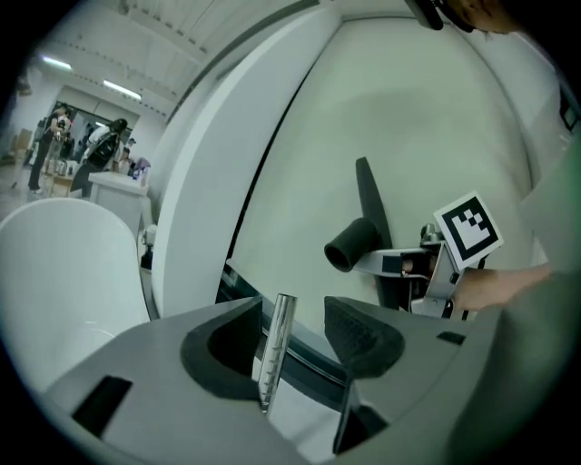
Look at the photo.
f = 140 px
please estimate depth for point column 187, row 156
I need it in centimeters.
=> Point column 187, row 156 appears at a camera distance of 29.8 cm.
please estimate depth for point column 330, row 215
I need it in centimeters.
=> Point column 330, row 215 appears at a camera distance of 30.6 cm.
please estimate depth for point column 225, row 113
I need it in centimeters.
=> Point column 225, row 113 appears at a camera distance of 28.0 cm.
please estimate depth for point column 331, row 134
I need it in centimeters.
=> Point column 331, row 134 appears at a camera distance of 33.0 cm.
please estimate depth for point column 272, row 171
I need it in centimeters.
=> Point column 272, row 171 appears at a camera distance of 42.1 cm.
please estimate depth for point column 375, row 131
I need it in centimeters.
=> Point column 375, row 131 appears at a camera distance of 26.7 cm.
I want to know how far point column 204, row 142 is from the camera. I need it in centimeters.
=> Point column 204, row 142 appears at a camera distance of 27.6 cm.
